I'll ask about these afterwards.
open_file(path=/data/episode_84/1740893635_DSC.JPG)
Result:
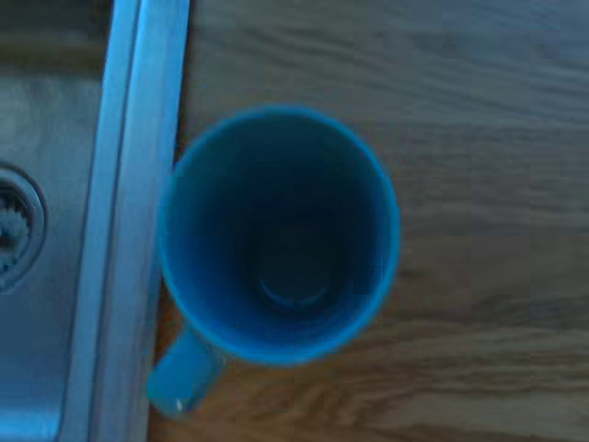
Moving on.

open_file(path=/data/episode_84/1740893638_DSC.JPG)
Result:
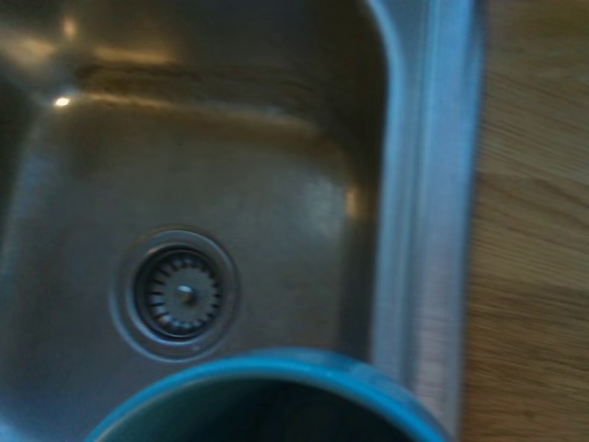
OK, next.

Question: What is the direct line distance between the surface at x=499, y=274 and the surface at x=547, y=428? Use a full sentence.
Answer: The surface at x=499, y=274 and the surface at x=547, y=428 are 0.076 m apart.

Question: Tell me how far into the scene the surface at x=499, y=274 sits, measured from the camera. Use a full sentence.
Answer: The range from the camera to the surface at x=499, y=274 is 0.283 m.

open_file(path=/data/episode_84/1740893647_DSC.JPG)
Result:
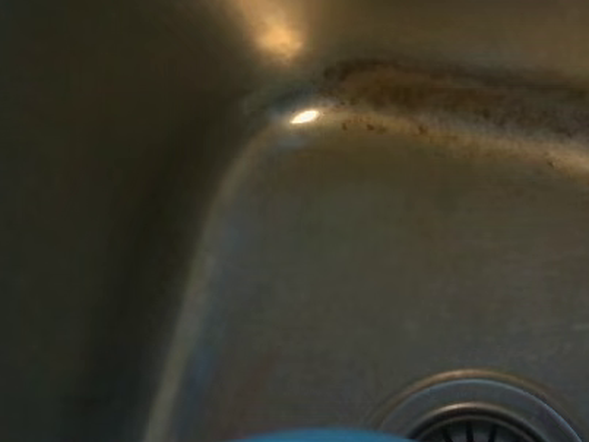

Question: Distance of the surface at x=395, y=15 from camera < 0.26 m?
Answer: no

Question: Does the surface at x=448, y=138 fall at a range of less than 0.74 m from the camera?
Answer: yes

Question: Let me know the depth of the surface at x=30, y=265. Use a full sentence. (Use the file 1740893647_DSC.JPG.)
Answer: The surface at x=30, y=265 lies at roughly 0.326 m from the camera.

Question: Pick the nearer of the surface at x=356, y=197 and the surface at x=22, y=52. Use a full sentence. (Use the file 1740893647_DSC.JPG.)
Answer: Between the surface at x=356, y=197 and the surface at x=22, y=52, the one that comes first in depth is the surface at x=22, y=52.

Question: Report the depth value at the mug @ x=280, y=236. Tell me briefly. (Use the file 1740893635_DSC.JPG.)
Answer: The mug @ x=280, y=236 sits 0.293 m from the camera.

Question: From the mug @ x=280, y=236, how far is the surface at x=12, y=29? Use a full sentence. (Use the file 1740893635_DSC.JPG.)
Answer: The distance separating the mug @ x=280, y=236 and the surface at x=12, y=29 is roughly 0.197 m.

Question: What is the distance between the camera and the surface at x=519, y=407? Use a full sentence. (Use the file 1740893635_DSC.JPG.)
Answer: The camera sees the surface at x=519, y=407 at a depth of 0.274 m.

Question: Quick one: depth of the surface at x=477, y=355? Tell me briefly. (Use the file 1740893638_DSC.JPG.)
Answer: The surface at x=477, y=355 is at a depth of 0.278 m.

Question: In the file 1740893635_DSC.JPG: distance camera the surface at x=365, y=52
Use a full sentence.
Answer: Along the camera's viewing axis, the surface at x=365, y=52 is 0.310 m out.

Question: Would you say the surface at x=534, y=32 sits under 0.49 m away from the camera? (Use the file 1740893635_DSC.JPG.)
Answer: yes

